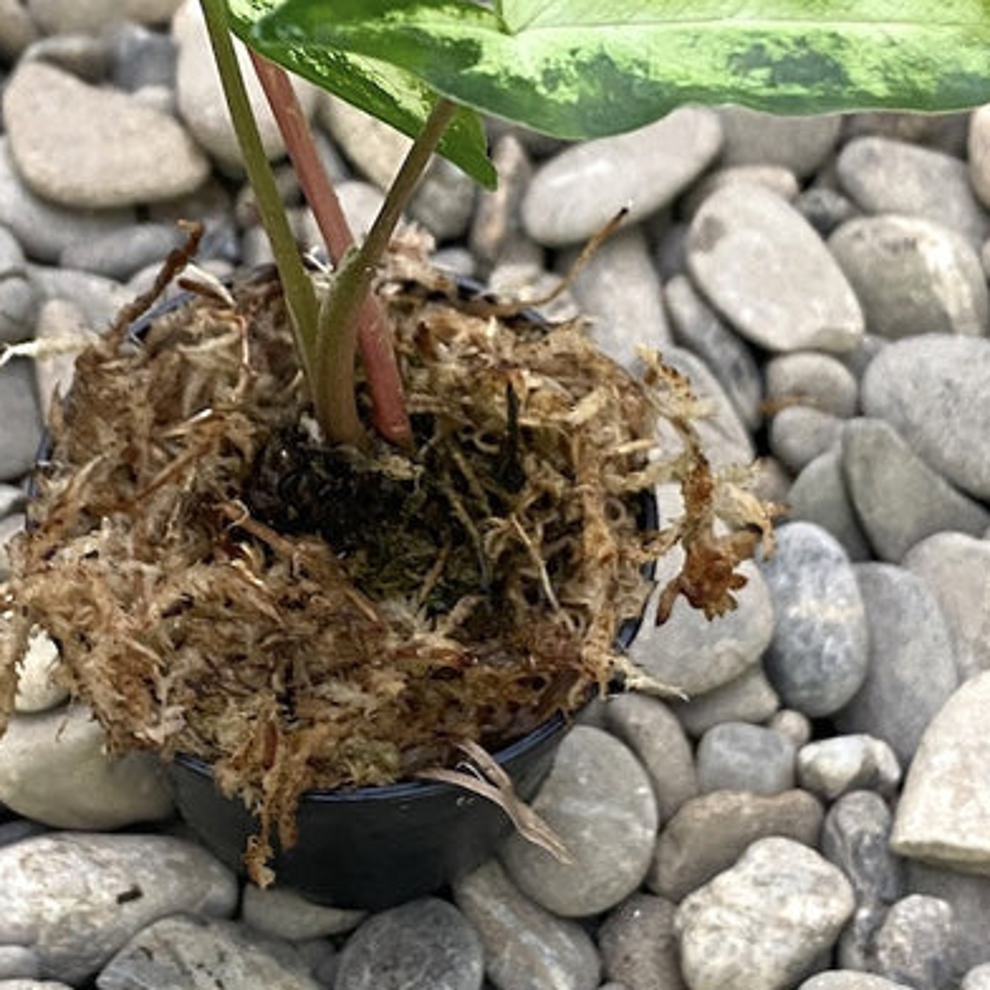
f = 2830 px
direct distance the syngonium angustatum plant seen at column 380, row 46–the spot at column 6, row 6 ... 214 millimeters
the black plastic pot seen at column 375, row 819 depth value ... 337 millimeters
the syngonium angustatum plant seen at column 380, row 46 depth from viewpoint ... 269 millimeters
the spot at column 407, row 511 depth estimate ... 347 millimeters
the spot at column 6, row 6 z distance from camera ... 472 millimeters
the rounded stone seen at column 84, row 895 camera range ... 361 millimeters
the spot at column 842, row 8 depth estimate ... 280 millimeters
